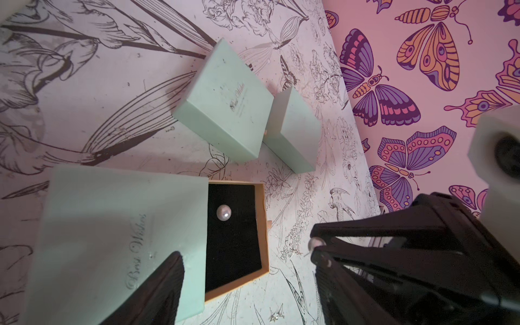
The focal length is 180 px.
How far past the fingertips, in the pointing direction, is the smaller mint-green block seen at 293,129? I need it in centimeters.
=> ~18.5 centimeters
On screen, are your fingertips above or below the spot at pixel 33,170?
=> below
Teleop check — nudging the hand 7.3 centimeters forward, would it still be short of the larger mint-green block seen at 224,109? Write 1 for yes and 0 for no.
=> 1
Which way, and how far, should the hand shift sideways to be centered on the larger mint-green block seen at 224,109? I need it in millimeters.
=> left 26 millimeters
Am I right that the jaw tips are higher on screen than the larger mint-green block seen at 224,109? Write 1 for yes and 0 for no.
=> 0
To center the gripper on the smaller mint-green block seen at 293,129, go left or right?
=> right
